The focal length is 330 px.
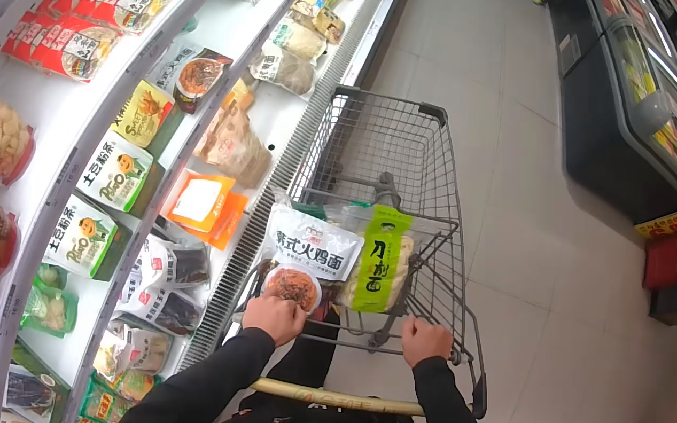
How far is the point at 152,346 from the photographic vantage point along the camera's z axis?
79.8cm

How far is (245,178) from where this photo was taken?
1.004m

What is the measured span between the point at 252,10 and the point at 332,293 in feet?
2.755

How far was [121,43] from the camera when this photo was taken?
410 mm

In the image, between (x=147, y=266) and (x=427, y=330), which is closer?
(x=427, y=330)

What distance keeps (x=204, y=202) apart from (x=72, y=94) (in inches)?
19.79

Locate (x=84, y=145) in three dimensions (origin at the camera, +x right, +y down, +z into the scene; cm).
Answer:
(-37.9, -9.5, 37.7)

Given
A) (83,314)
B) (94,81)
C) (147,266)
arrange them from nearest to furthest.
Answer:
(94,81) → (83,314) → (147,266)

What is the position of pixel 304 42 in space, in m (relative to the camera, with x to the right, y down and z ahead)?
(-0.118, -0.643, 1.131)

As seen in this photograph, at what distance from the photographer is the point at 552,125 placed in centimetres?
182.2

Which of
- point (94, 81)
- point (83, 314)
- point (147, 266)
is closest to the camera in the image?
point (94, 81)

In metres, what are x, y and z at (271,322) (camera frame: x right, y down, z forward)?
(-0.111, 0.190, 0.533)

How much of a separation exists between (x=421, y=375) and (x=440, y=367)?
3.8cm

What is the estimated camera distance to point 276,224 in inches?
26.24

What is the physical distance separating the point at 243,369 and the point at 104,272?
0.385 metres

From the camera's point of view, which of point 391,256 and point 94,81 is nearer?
point 94,81

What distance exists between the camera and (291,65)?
1.089 m

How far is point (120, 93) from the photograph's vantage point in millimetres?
412

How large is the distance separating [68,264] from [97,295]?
101 millimetres

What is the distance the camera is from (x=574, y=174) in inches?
99.97

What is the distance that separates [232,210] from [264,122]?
1.363 feet

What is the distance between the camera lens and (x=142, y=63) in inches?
16.79
